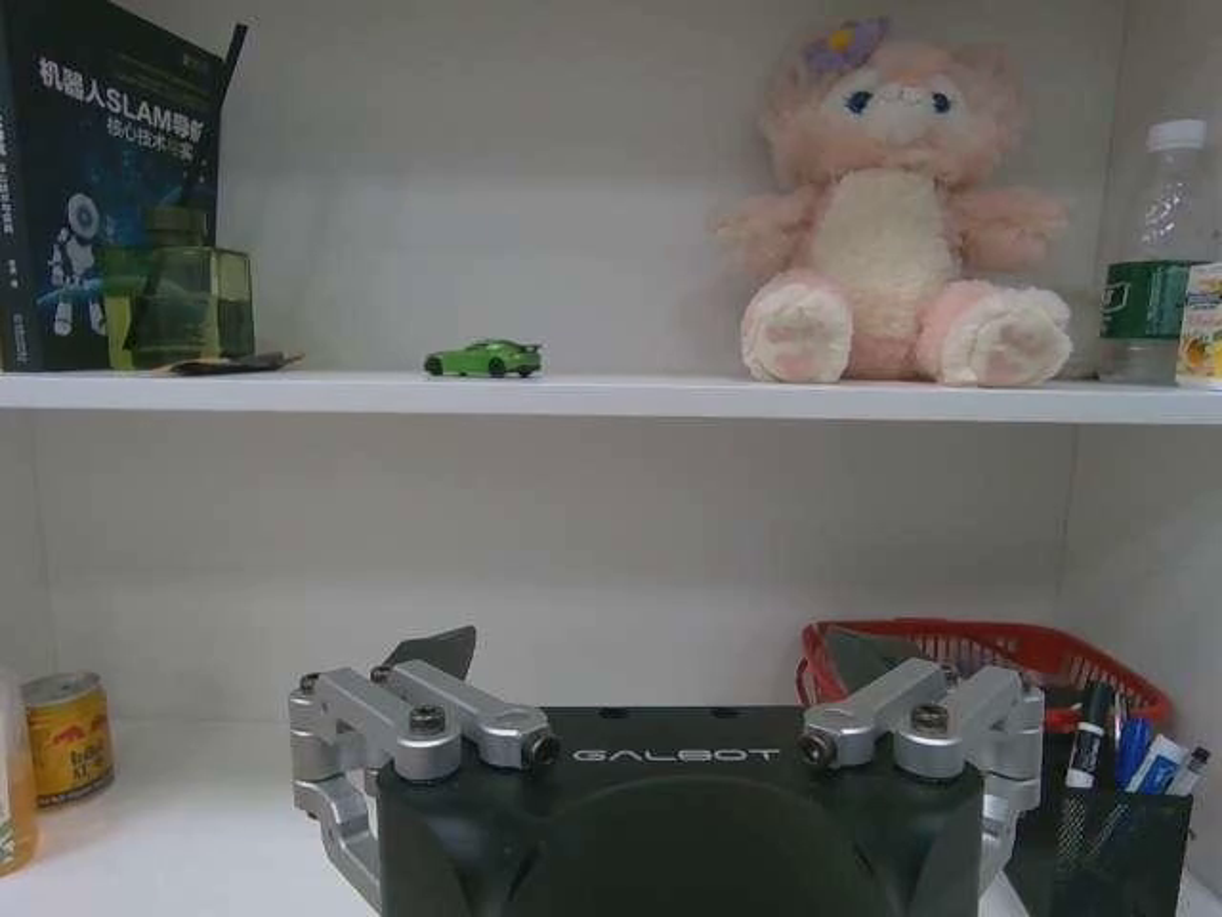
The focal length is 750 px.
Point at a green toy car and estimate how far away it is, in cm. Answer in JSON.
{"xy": [487, 356], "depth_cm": 48.9}
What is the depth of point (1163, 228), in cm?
51.2
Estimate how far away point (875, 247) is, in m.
0.52
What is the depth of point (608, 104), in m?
0.63
